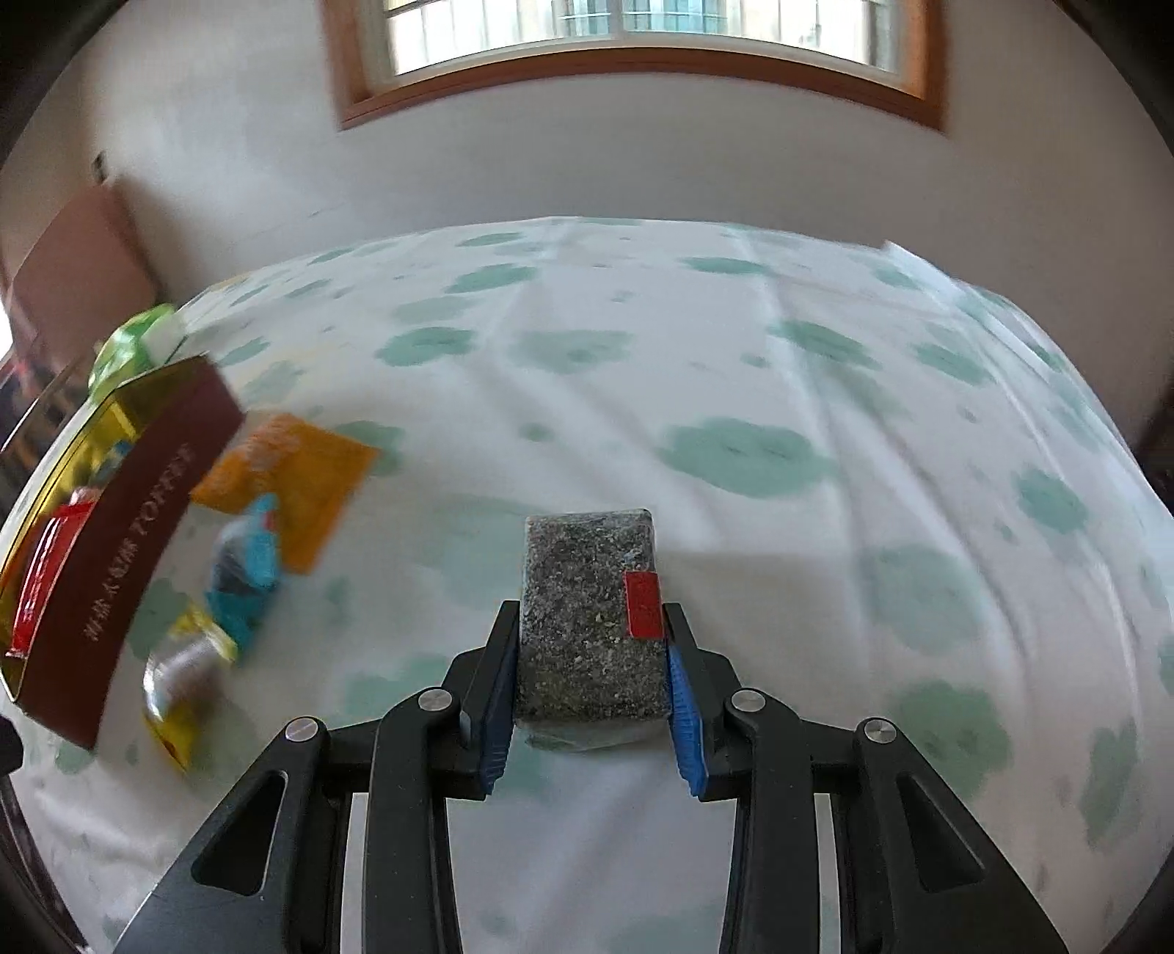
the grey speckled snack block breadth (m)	0.034
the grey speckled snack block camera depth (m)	0.104
